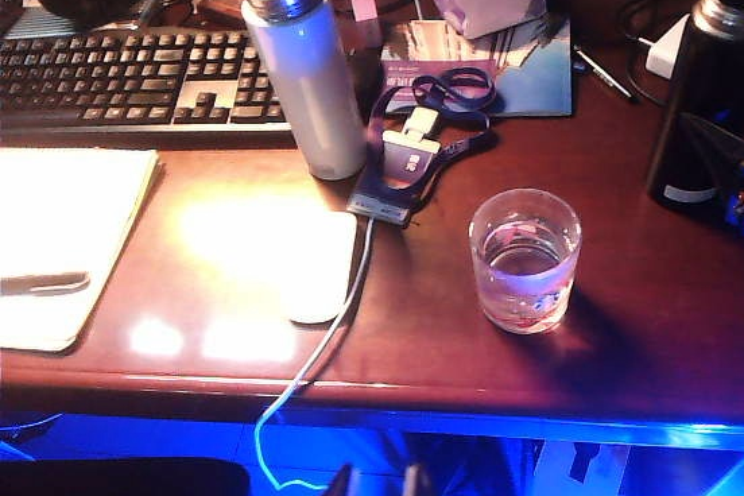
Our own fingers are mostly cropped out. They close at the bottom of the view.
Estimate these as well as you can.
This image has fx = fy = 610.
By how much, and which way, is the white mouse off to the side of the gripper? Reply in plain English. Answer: 10.1 cm to the left.
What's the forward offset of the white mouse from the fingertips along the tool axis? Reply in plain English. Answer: 38.8 cm or so.
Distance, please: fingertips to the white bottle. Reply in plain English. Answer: Estimated at 43.9 cm.
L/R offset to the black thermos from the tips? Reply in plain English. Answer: About 19.2 cm to the right.
